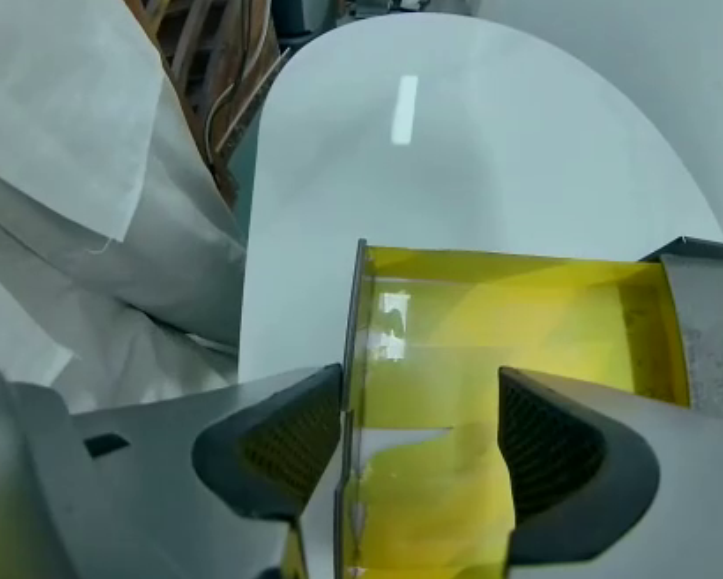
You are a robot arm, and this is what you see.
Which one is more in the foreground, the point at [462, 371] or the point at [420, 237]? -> the point at [462, 371]
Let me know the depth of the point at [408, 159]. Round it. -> around 0.21 m
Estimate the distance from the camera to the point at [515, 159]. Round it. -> around 0.20 m
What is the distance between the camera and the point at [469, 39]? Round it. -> around 0.27 m
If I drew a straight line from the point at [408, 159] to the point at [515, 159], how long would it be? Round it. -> around 0.10 m
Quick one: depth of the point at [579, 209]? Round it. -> around 0.18 m
